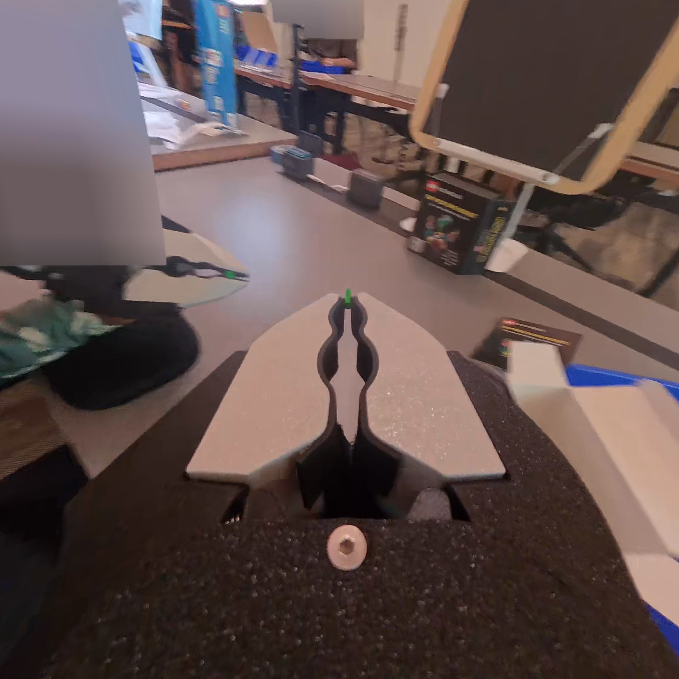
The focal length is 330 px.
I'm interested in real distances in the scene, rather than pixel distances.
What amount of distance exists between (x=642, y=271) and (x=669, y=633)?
2830 millimetres

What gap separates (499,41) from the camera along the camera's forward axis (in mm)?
470

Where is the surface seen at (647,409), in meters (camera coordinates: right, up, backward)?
(0.197, -0.043, -0.206)

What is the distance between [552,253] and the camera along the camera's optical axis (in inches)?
85.72

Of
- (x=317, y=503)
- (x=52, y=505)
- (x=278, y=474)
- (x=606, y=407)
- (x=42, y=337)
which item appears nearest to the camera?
(x=278, y=474)

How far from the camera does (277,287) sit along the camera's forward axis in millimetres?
472

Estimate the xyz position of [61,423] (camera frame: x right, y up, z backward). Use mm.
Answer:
(-236, -70, -300)

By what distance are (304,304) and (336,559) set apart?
0.409 meters

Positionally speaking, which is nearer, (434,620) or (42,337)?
(434,620)

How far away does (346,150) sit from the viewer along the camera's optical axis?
341.4cm

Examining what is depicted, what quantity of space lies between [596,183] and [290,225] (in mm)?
495

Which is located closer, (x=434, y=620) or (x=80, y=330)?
(x=434, y=620)

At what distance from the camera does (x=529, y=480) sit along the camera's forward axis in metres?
0.064

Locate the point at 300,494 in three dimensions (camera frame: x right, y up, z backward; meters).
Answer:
(-0.008, -0.034, -0.076)

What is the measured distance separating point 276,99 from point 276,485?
2.962 metres

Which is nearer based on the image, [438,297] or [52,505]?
[52,505]

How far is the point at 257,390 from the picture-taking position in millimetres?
84

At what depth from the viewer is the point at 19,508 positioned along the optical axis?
0.347 meters

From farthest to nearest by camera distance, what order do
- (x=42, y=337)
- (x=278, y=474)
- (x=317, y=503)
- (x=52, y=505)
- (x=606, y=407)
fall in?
(x=52, y=505) > (x=42, y=337) > (x=317, y=503) > (x=606, y=407) > (x=278, y=474)

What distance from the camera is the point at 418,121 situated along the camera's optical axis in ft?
1.891

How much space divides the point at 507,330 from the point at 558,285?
222 millimetres

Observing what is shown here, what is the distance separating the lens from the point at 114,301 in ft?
0.876

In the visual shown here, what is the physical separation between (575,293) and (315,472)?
0.645 meters
